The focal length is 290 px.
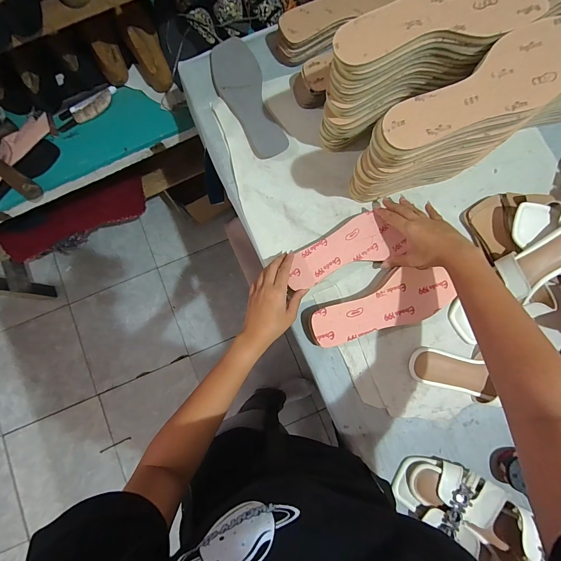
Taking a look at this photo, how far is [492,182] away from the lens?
514 mm

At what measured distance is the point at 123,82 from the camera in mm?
683

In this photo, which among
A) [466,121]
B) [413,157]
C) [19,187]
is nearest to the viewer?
[466,121]

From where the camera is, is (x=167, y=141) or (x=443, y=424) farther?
(x=167, y=141)

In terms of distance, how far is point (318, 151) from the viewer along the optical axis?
52.5 centimetres

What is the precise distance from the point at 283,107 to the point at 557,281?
551 mm

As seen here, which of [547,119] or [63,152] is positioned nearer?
[547,119]

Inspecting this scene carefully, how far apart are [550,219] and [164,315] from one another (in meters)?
1.227

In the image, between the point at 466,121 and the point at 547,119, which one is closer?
the point at 466,121

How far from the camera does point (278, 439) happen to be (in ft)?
1.292

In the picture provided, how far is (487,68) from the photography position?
0.310 m

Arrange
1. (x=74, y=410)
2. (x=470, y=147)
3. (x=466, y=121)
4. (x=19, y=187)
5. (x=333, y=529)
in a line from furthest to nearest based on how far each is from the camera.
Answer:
(x=74, y=410), (x=19, y=187), (x=470, y=147), (x=466, y=121), (x=333, y=529)

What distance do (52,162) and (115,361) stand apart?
81.0 cm

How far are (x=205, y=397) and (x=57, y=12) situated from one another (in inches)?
26.98

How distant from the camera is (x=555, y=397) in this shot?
249mm

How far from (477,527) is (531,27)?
0.606 meters

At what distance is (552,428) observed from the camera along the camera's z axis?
24.2 centimetres

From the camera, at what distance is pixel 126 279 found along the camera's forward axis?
1261 mm

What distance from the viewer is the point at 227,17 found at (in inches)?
26.82

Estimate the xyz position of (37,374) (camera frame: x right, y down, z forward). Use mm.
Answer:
(-988, 382, 1197)

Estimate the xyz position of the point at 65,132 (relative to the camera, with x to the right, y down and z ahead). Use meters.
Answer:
(-0.498, -0.343, 0.682)

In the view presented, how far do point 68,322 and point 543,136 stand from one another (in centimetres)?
159.0

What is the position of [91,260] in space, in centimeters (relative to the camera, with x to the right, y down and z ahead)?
(-81.7, -8.7, 126.9)
